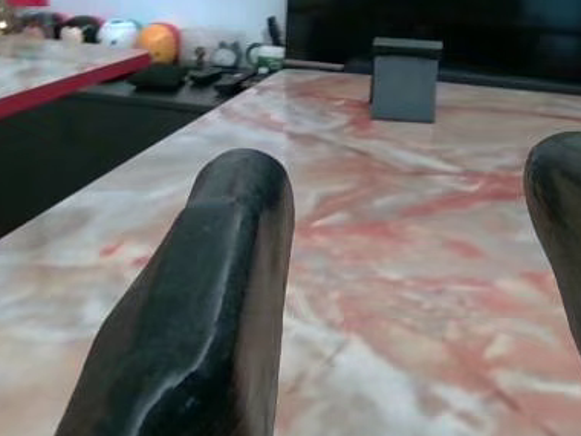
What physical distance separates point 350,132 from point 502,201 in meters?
0.194

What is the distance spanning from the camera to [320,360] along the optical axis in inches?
10.16

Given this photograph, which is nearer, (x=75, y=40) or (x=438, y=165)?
(x=438, y=165)

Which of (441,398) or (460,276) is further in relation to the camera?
(460,276)

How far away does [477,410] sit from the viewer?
0.231m

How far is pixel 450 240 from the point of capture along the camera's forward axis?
36.6 cm

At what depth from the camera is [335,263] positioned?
1.104ft

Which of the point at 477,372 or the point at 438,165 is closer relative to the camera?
the point at 477,372

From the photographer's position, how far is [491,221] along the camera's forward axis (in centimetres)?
39.4

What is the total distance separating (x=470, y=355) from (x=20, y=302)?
207 mm

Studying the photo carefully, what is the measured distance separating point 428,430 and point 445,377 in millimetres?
33

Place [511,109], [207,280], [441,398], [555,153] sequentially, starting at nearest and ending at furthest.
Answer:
[207,280]
[555,153]
[441,398]
[511,109]

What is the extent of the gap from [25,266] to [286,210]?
269mm

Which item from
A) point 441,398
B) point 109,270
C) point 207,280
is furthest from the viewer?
point 109,270

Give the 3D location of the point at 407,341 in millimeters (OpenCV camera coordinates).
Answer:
(52, 55, 271)

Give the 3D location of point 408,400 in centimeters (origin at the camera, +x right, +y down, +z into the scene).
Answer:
(4.5, 7.0, 23.6)

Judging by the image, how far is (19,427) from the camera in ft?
0.733

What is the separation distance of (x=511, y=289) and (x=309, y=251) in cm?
11.2

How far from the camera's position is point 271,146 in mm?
533

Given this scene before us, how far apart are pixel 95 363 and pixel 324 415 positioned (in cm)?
17.8

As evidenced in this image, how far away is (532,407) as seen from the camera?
23.3 centimetres

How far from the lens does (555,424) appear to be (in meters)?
0.224

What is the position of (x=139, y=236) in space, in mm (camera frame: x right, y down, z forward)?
(-87, 10, 363)
